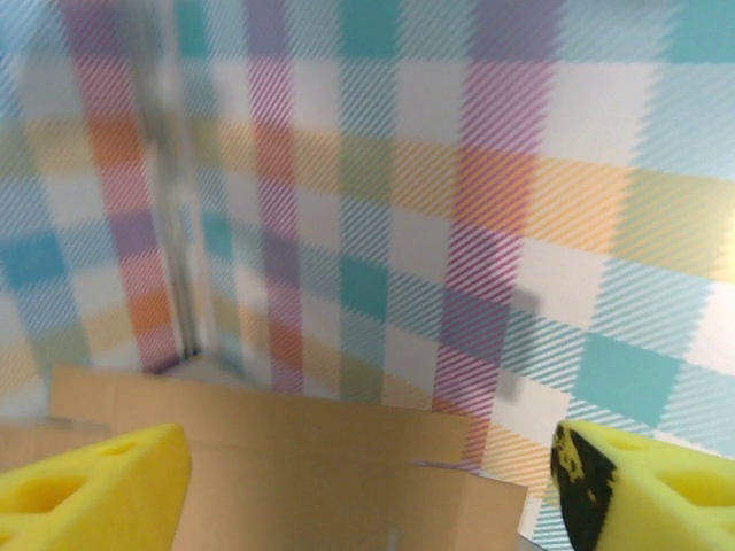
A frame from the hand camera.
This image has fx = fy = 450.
(1) My fingers need to get to the cardboard at pixel (x=294, y=473). Left or right, up or down, forward or back, by how much each in cm?
Solution: Left by 4.7 centimetres, down by 17.6 centimetres, forward by 14.2 centimetres
